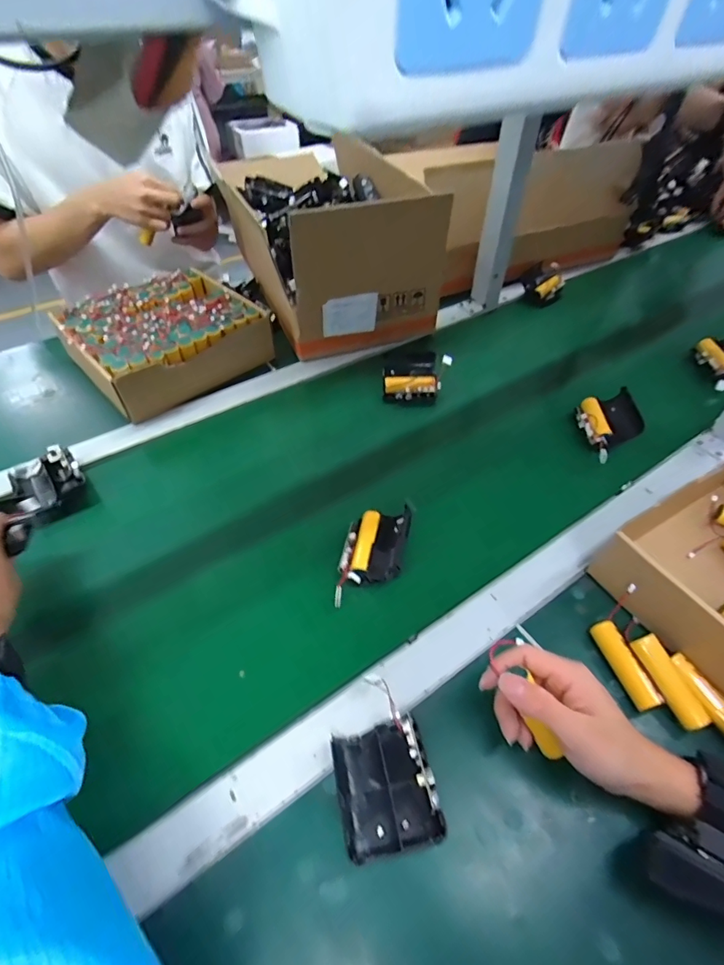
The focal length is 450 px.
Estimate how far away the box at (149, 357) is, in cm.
68.4
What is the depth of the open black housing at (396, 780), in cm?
32.6
